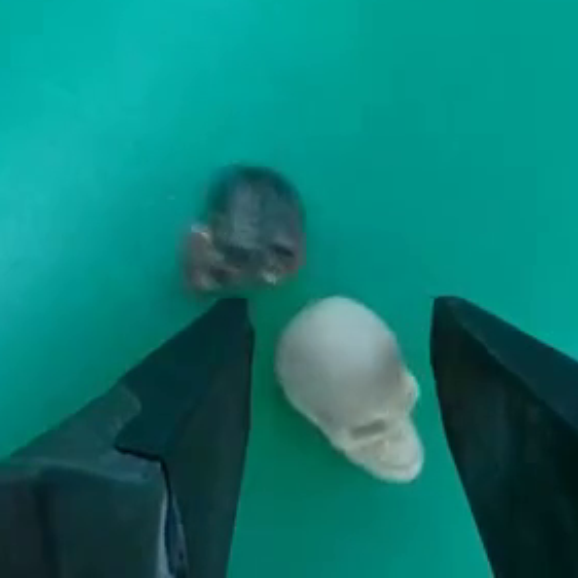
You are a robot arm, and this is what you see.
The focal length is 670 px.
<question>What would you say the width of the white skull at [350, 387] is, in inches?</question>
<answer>I'd say 0.7 in.</answer>
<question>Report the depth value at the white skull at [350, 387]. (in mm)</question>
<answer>104 mm from the camera.</answer>
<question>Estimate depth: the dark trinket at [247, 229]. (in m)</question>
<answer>0.112 m from the camera.</answer>
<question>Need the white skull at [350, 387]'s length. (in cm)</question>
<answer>close to 3.2 cm</answer>
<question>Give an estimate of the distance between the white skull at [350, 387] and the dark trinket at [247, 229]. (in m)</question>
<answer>Estimated: 0.031 m.</answer>
